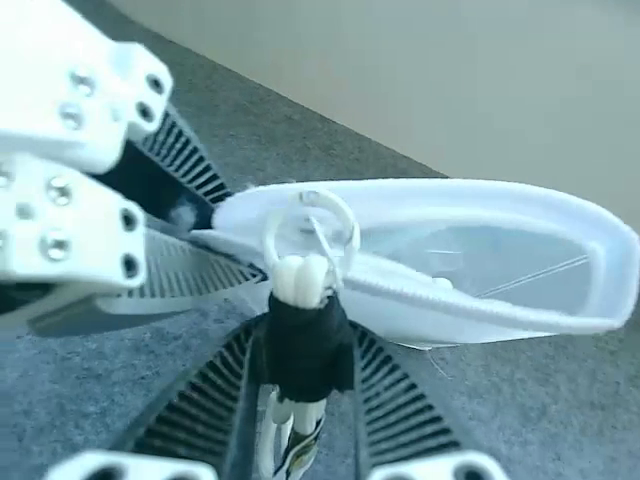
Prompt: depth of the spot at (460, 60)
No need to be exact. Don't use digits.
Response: Forty-three centimetres

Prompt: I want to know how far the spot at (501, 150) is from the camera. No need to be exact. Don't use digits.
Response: Forty-seven centimetres

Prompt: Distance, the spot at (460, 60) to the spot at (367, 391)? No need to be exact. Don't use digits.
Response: Forty-two centimetres

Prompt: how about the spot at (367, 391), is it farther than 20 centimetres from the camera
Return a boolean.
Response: False

